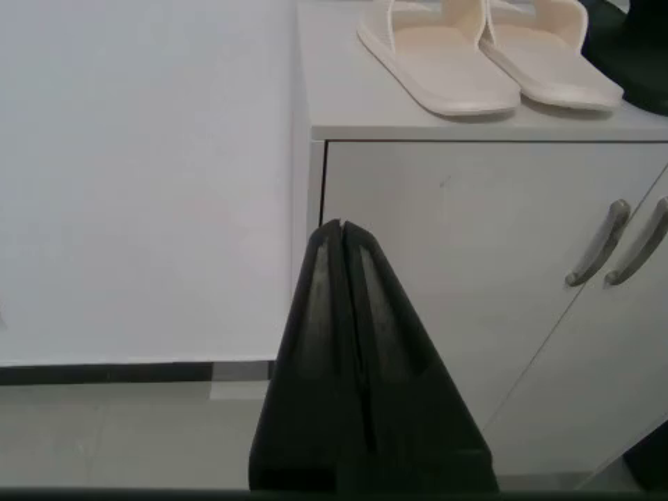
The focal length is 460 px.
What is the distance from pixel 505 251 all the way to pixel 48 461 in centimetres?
76.8

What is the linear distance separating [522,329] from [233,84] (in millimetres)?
367

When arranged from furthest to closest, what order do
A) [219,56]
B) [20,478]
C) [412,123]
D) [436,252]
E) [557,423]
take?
1. [20,478]
2. [557,423]
3. [219,56]
4. [436,252]
5. [412,123]

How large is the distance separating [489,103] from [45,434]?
2.720 ft

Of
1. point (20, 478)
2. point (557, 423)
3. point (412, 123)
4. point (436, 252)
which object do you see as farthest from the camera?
point (20, 478)

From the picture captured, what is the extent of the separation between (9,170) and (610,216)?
0.596 metres

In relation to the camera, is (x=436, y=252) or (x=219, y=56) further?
(x=219, y=56)

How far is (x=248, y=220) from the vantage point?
58.5cm

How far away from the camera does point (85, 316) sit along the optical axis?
2.211 ft

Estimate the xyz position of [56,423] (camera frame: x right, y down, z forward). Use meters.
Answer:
(-0.470, 0.294, 0.734)

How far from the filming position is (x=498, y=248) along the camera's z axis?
0.324 metres

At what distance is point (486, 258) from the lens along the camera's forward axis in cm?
32.9

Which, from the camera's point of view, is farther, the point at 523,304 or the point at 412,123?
the point at 523,304

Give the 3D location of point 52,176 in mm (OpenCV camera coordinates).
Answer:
(-332, -88, 515)

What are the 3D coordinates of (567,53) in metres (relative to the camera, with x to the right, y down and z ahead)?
(0.151, -0.128, 0.306)

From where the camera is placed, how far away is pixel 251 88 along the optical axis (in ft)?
1.556

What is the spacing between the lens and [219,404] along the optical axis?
791mm

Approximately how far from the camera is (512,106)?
0.259 m

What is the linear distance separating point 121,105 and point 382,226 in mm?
342

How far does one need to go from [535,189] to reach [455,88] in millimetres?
83

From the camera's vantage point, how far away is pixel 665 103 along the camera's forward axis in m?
0.282

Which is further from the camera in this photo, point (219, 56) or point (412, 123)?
point (219, 56)

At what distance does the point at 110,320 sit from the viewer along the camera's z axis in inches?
27.08
